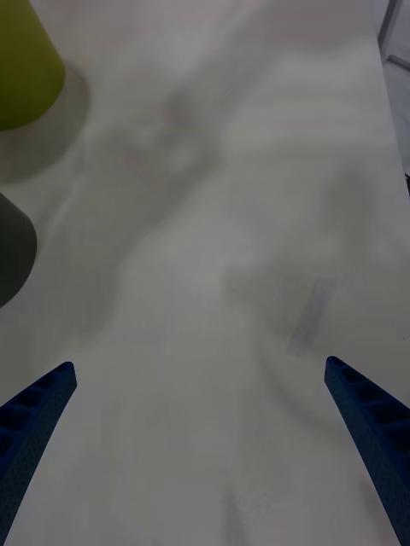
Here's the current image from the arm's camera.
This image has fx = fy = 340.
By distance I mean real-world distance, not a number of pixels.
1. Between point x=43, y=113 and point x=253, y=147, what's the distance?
around 32.8 centimeters
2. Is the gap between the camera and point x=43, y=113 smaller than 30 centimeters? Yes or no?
no
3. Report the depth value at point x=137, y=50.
around 49.9 centimeters
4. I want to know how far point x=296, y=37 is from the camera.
around 44.8 centimeters
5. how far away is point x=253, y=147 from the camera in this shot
around 40.6 centimeters
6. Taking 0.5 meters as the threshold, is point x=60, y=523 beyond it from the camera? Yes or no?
no
